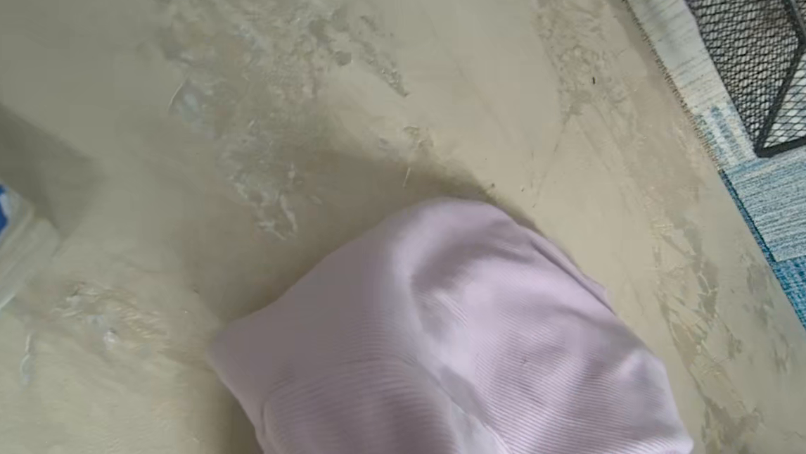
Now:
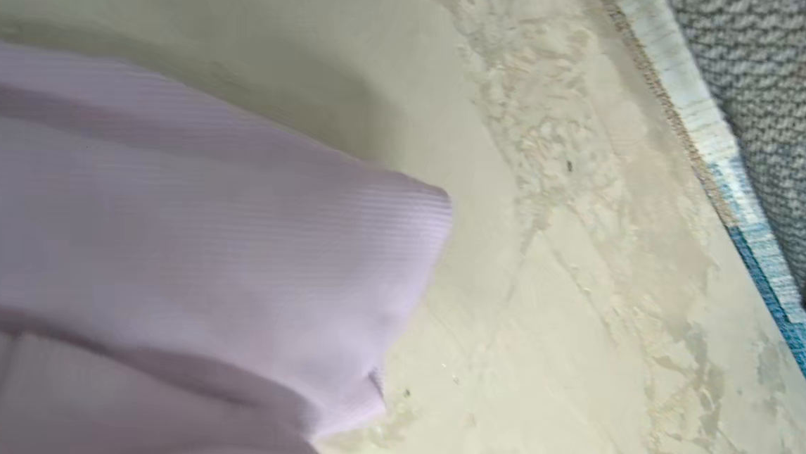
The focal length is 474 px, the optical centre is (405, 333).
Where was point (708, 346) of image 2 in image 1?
[702, 242]
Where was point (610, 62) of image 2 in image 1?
[619, 23]
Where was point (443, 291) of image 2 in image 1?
[514, 130]
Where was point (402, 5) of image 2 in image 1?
out of view
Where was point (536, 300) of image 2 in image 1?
[573, 159]
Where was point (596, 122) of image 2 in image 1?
[610, 58]
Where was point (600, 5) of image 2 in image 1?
out of view
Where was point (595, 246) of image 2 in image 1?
[612, 138]
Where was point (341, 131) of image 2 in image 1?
[459, 19]
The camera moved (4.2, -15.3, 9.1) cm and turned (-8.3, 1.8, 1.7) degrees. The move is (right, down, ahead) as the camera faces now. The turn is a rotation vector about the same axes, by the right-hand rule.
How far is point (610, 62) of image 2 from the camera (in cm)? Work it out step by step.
In image 1: (619, 23)
Lens distortion: small, but non-square pixels can throw off triangulation
Estimated depth ~ 25.5 cm
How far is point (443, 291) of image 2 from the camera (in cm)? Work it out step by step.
In image 1: (514, 130)
Lens distortion: small, but non-square pixels can throw off triangulation
Estimated depth ~ 19.9 cm
